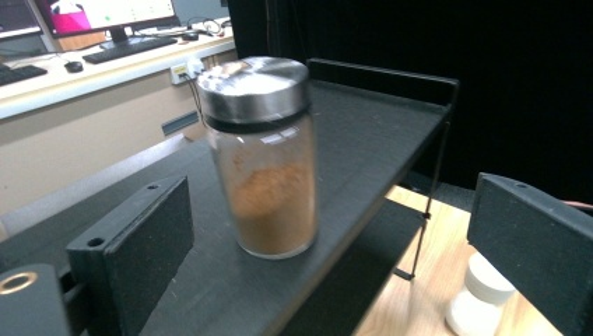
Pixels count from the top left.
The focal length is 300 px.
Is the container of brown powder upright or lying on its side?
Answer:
It is standing upright.
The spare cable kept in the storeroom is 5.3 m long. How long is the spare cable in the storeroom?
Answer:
The spare cable is 5.3 m long.
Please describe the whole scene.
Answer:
A clear container with a metal lid and brown powder inside stands on a black shelf unit, with dark gripper fingers on either side of the view. Behind it on the left is a desk with monitors, keyboards and mice. A white object sits on the wood-look floor at the lower right.
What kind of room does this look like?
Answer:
It looks like an office or lab, with computer equipment on a desk in the background.
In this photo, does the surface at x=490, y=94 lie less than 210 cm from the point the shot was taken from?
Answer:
yes
